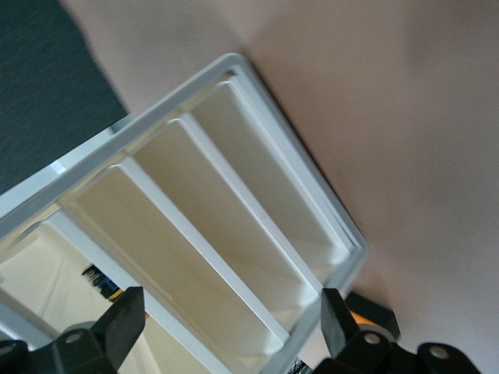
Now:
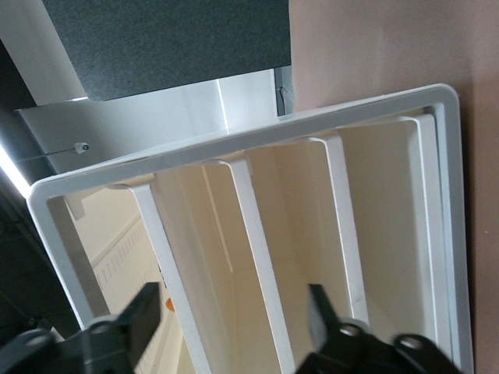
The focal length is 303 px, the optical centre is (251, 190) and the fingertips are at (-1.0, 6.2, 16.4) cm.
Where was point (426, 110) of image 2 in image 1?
[230, 73]
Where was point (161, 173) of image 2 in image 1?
[63, 196]
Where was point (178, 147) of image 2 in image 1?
[64, 172]
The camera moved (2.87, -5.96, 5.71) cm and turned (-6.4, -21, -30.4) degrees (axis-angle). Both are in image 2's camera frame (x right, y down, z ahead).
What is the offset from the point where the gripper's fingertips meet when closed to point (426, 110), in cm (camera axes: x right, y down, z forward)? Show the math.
In image 1: (230, 73)
Lens distortion: small
Without the rotation = (230, 73) rotated by (6.4, 21, 30.4) degrees = (423, 59)
Disparity in y = 59 − 110 = -51 px
Pixels from centre = 59 − 190 = -131 px
Depth = (focal length × move down − pixels from centre × move ahead) / disparity = (303 × (-5.96) − (-131) × 5.71) / (-51) = (-1805.88 − (-748.01)) / (-51) = -1057.87 / (-51) = 20.7 cm
Right of the camera = (x − centre x) × depth / focal length = (426 − 251) × 20.7 / 303 = 12.0 cm
Down from the camera = (y − centre y) × depth / focal length = (110 − 190) × 20.7 / 303 = -5.5 cm
Offset = (right, down, depth) − fingertips = (12.0, -5.5, 20.7) − (-1.0, 6.2, 16.4) = (13.0, -11.7, 4.3) cm
Is that point where the fingertips would close? no
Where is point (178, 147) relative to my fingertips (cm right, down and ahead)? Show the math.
In image 1: (64, 172)
Lens distortion: small
Without the rotation = (64, 172) rotated by (6.4, 21, 30.4) degrees = (225, 87)
Disparity in y = 87 − 147 = -60 px
Pixels from centre = 87 − 190 = -103 px
Depth = (focal length × move down − pixels from centre × move ahead) / disparity = (303 × (-5.96) − (-103) × 5.71) / (-60) = (-1805.88 − (-588.13)) / (-60) = -1217.75 / (-60) = 20.3 cm
Right of the camera = (x − centre x) × depth / focal length = (178 − 251) × 20.3 / 303 = -4.9 cm
Down from the camera = (y − centre y) × depth / focal length = (147 − 190) × 20.3 / 303 = -2.9 cm
Offset = (right, down, depth) − fingertips = (-4.9, -2.9, 20.3) − (-1.0, 6.2, 16.4) = (-3.9, -9.1, 3.9) cm
Is that point where the fingertips would close? no
